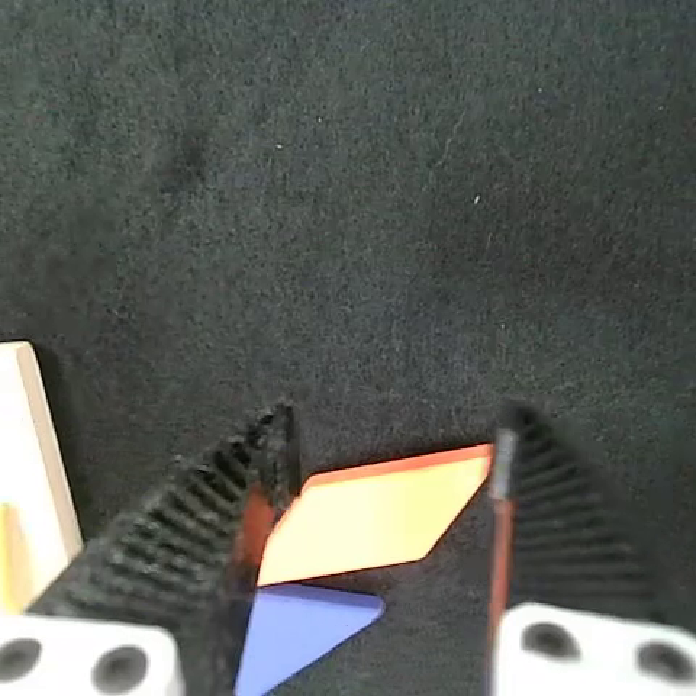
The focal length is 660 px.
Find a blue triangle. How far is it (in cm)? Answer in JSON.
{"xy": [296, 631], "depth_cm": 17.3}
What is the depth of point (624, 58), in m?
0.14
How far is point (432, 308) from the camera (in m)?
0.16
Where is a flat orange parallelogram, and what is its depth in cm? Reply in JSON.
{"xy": [369, 518], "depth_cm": 16.5}
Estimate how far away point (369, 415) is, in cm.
16.6
